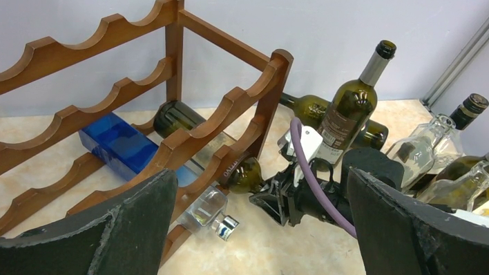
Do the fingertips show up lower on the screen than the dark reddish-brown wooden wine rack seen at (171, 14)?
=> Yes.
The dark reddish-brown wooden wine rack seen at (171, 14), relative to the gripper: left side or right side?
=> Left.
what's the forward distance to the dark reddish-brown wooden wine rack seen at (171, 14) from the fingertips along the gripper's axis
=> 0.373 metres.
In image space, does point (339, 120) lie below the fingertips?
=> No.
